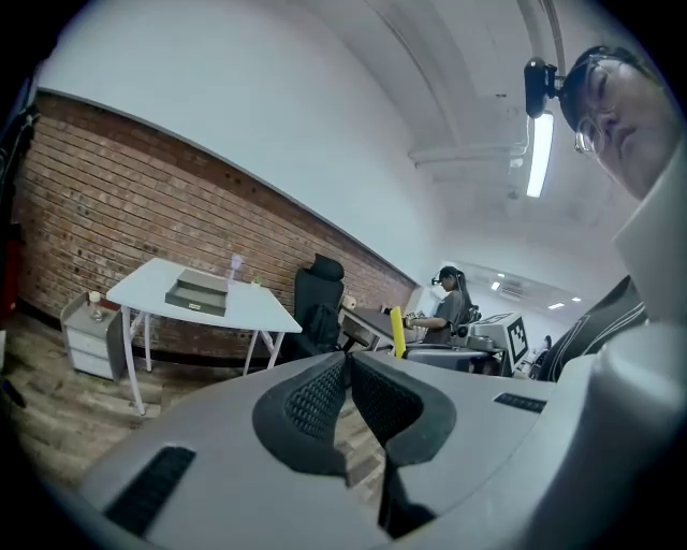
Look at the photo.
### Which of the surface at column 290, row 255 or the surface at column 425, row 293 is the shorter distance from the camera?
The surface at column 290, row 255.

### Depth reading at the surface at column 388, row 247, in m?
1.78 metres.

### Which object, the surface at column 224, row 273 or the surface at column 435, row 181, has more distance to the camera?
The surface at column 435, row 181.

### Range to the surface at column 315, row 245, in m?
1.33 metres.

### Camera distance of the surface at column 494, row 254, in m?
2.22 metres.

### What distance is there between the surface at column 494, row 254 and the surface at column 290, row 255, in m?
3.20 metres.

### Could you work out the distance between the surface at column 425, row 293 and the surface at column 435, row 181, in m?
2.03 metres.

